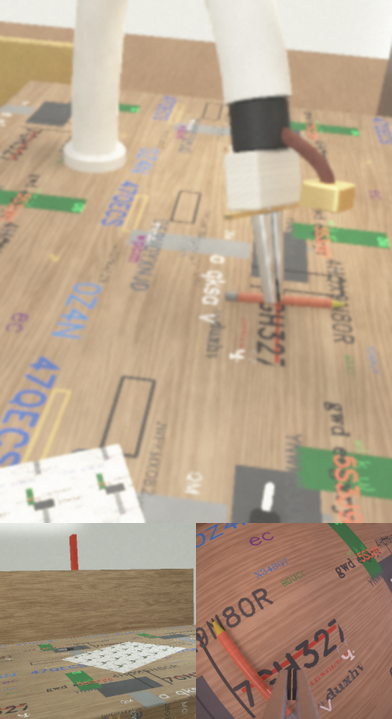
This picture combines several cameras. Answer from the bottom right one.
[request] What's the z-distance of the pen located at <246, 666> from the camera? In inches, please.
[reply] Looks like 4.2 inches.
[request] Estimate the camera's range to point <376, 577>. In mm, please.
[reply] Roughly 173 millimetres from the viewpoint.
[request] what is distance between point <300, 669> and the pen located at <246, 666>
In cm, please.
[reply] approx 5.2 centimetres
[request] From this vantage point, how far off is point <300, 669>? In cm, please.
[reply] I'd say 12.6 centimetres.
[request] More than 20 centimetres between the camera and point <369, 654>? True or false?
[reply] false
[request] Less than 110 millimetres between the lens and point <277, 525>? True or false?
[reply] false
